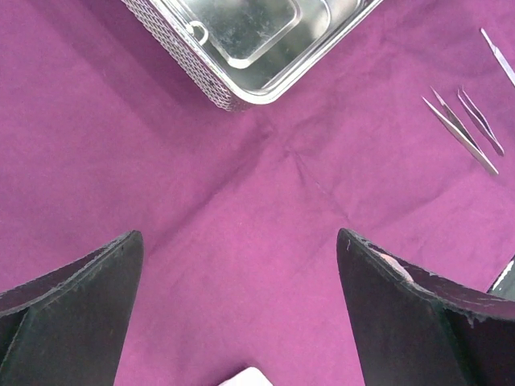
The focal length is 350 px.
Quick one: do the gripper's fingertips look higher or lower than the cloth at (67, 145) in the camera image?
Lower
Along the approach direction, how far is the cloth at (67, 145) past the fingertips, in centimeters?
12.7
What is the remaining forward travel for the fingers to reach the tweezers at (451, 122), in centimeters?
22.6
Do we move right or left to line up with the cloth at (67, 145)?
left
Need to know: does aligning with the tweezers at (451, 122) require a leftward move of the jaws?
No
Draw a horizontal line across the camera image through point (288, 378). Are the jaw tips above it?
Yes
